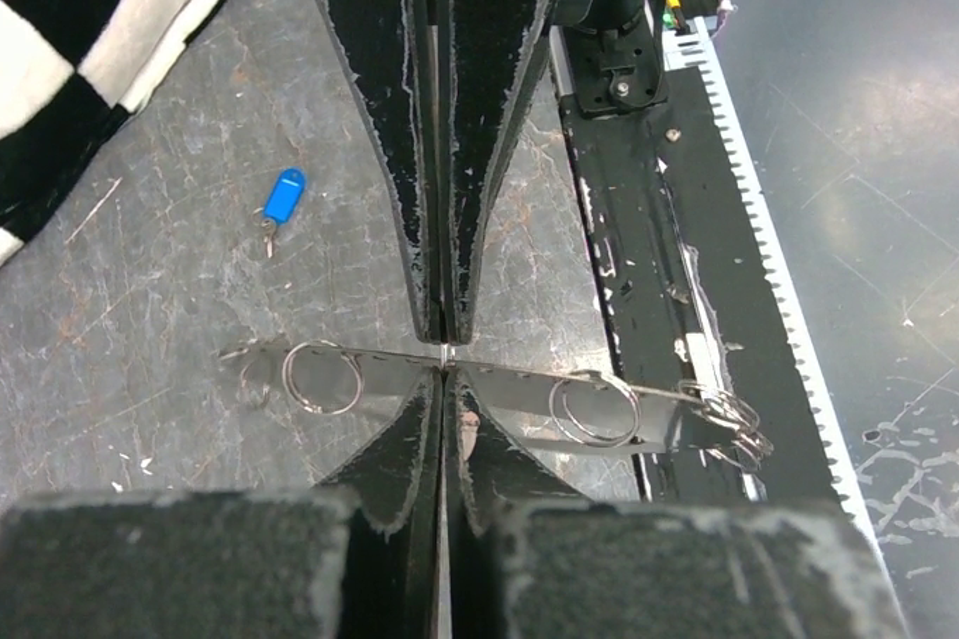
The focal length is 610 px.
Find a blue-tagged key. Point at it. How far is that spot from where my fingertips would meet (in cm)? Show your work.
Where the fingertips would meet: at (443, 379), depth ≈ 14.9 cm
Blue-tagged key: at (290, 182), depth ≈ 48.3 cm
Forward = object depth − fingertip depth = 48.3 − 14.9 = 33.4 cm
Right of the fingertips ≈ -12.6 cm
Down from the fingertips ≈ -11.5 cm
Straight-line distance = √(forward² + right² + down²) = √(33.4² + (-12.6)² + (-11.5)²) = 37.5 cm
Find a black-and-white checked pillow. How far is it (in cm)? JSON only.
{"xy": [9, 55], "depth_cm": 41.7}
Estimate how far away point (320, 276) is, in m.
0.459
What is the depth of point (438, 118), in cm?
10.4
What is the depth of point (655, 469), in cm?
38.8
